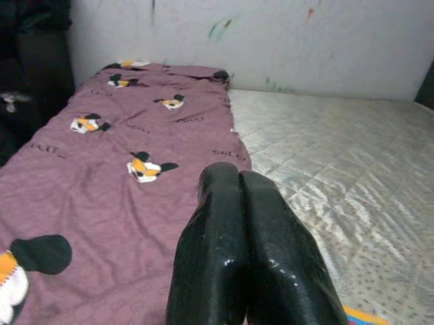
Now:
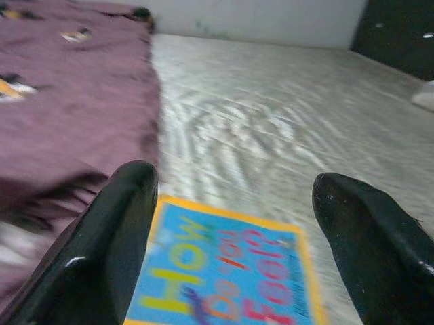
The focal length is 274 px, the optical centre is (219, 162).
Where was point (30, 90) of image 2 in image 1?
[159, 169]
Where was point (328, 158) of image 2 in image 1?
[405, 247]
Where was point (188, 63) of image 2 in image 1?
[265, 129]
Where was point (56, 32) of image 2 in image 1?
[159, 101]
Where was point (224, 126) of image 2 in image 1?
[310, 207]
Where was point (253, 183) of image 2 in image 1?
[343, 272]
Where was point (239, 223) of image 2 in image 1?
hidden
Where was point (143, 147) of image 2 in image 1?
hidden
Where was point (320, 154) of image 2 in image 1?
[396, 241]
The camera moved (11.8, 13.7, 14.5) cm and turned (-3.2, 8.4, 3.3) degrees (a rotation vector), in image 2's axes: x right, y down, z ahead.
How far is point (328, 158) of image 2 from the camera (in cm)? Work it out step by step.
Same point in image 1: (405, 247)
Lens distortion: small
Without the rotation = (405, 247) rotated by (3.2, -8.4, -3.3) degrees = (353, 216)
Shift in y = 216 - 158 = 58 px
Pixels from centre = 216 - 162 = 54 px
Depth = (focal length * move down - pixels from centre * move ahead) / shift = (274 * 13.7 - 54 * 14.5) / 58 = (3753.8 - 783) / 58 = 2970.8 / 58 = 51.2 cm
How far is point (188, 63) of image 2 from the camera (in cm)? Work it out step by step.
Same point in image 1: (265, 129)
Lens distortion: small
Without the rotation = (265, 129) rotated by (3.2, -8.4, -3.3) degrees = (222, 112)
Shift in y = 112 - 63 = 49 px
Pixels from centre = 112 - 162 = -50 px
Depth = (focal length * move down - pixels from centre * move ahead) / shift = (274 * 13.7 - (-50) * 14.5) / 49 = (3753.8 - (-725)) / 49 = 4478.8 / 49 = 91.4 cm
